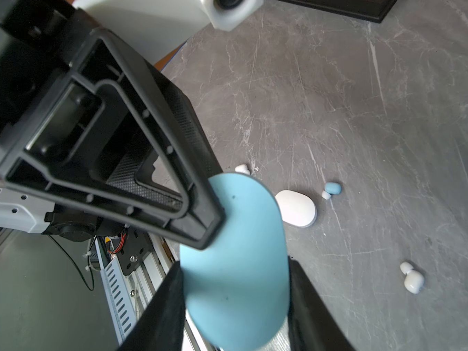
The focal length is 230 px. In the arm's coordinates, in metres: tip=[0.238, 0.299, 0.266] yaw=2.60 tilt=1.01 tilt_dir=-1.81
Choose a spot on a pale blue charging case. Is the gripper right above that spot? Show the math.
Pale blue charging case: at (235, 261)
Where the gripper would land: (239, 273)
Offset right in the picture ≈ 0.008 m
Offset up in the picture ≈ 0.004 m
Picture right, in the arm's axes = (cos(yaw), sin(yaw)) = (cos(2.60), sin(2.60)) = (-0.857, 0.516)
Picture up, in the arm's axes = (-sin(yaw), cos(yaw)) = (-0.516, -0.857)
Move = offset right * picture right + offset up * picture up = 0.008 * (-0.857, 0.516) + 0.004 * (-0.516, -0.857) = (-0.009, 0.001) m
Target = tip + move = (0.238, 0.299) + (-0.009, 0.001) = (0.229, 0.300) m
Distance to move = sqrt((-0.009)^2 + 0.001^2) = 0.009 m
Lined up (within 0.02 m)? 0.009 < 0.02, so yes
